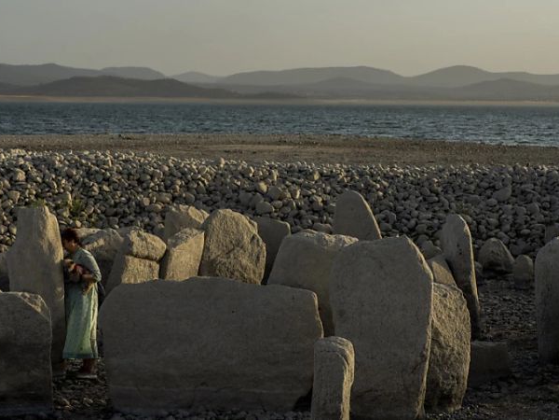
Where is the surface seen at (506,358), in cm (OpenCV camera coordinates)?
(223, 147, 926)

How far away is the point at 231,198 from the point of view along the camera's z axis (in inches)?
738

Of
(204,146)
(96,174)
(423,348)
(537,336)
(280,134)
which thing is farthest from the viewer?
(280,134)

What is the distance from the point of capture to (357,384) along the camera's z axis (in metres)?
7.82

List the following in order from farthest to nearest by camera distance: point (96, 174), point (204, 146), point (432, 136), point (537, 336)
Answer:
point (432, 136)
point (204, 146)
point (96, 174)
point (537, 336)

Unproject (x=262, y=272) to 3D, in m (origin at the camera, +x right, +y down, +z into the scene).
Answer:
(-0.20, 0.70, 10.51)

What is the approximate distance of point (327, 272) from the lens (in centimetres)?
925

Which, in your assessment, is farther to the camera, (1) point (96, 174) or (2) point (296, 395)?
(1) point (96, 174)

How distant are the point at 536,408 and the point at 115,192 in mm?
11640

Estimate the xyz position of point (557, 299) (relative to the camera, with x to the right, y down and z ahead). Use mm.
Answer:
(2864, 918, 9712)

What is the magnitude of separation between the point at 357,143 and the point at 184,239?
27289mm

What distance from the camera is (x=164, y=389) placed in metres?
8.10

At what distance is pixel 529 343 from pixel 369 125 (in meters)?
66.7

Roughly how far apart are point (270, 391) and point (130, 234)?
2.45 meters

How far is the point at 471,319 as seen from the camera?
10603 mm

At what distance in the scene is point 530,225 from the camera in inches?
707

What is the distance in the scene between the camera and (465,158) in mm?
28497

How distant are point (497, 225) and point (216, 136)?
23.7m

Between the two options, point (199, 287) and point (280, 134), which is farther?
point (280, 134)

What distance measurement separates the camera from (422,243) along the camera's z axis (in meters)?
16.8

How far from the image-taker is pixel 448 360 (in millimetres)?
8216

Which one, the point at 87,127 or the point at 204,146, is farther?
the point at 87,127

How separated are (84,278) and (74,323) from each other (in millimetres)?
443
